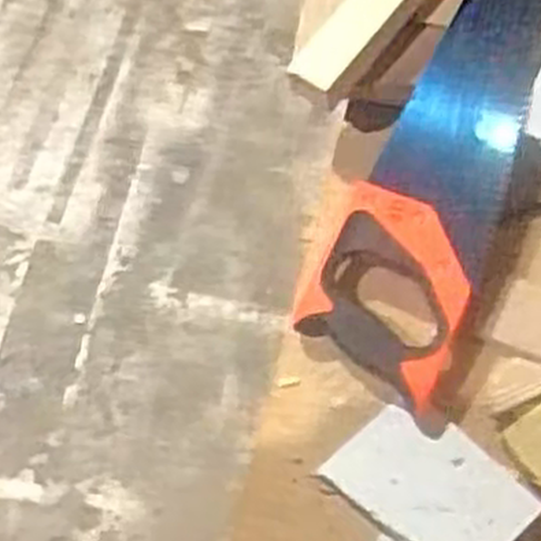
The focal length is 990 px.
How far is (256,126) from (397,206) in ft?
3.683

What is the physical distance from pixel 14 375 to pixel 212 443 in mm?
342

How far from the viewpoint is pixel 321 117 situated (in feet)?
5.744

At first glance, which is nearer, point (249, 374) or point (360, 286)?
point (360, 286)

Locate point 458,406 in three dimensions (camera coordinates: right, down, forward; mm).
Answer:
(131, 95, 683)

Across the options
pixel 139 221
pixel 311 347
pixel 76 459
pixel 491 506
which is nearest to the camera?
pixel 491 506

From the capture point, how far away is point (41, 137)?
1830 millimetres

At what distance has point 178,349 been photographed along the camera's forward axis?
1.628m

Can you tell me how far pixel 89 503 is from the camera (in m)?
1.503

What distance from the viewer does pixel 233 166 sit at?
179.6 centimetres

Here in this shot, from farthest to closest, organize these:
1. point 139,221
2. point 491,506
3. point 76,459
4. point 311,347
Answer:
point 139,221, point 76,459, point 311,347, point 491,506

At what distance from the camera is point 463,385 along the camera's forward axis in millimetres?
688

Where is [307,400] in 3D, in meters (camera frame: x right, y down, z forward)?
(0.026, 0.093, 0.706)

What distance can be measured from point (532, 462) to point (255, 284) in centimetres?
103.3

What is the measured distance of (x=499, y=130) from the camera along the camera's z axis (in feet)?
2.591

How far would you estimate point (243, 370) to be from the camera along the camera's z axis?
159.9 cm

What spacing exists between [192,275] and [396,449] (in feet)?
3.427

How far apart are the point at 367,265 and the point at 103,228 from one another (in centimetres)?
107.0

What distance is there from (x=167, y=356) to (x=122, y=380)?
0.080 metres

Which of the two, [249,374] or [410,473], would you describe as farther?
[249,374]

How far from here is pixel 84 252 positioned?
172.3cm

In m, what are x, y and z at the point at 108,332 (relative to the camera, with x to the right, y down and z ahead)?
(-0.260, 0.103, 1.654)

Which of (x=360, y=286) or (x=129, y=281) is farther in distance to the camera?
(x=129, y=281)
